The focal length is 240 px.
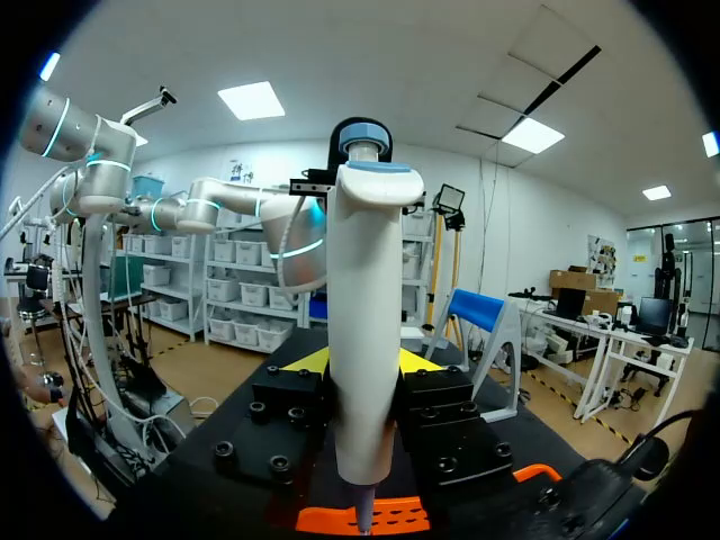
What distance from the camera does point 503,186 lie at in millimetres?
2769

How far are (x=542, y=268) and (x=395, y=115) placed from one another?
286.2cm

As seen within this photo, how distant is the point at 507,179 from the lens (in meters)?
2.77

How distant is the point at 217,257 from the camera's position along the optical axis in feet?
7.35

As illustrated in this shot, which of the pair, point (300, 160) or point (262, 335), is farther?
point (300, 160)

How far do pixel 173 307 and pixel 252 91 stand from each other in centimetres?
268.1

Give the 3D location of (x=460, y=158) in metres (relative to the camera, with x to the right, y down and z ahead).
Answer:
(1.269, -1.399, 2.756)

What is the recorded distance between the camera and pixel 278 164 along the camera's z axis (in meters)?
2.72

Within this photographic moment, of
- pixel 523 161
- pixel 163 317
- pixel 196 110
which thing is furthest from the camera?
pixel 523 161

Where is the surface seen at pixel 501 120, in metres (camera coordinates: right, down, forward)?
(1.406, -1.472, 1.831)

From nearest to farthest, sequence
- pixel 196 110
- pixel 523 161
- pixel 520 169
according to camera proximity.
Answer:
1. pixel 196 110
2. pixel 523 161
3. pixel 520 169

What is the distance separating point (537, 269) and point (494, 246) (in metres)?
0.85

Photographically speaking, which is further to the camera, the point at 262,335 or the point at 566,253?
the point at 566,253

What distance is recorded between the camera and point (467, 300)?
1.820 feet

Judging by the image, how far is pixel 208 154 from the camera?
2.71 metres

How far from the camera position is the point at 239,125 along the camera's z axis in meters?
2.27

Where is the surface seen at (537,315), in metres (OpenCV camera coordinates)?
(1.643, 0.498, 1.795)

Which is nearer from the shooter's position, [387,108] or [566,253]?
[387,108]

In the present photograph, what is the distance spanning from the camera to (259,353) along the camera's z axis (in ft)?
7.43

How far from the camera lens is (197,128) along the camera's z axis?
7.077 feet

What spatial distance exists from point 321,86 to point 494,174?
8.063 feet

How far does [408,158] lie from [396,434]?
2.94 m

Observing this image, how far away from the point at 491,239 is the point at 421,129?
1606mm
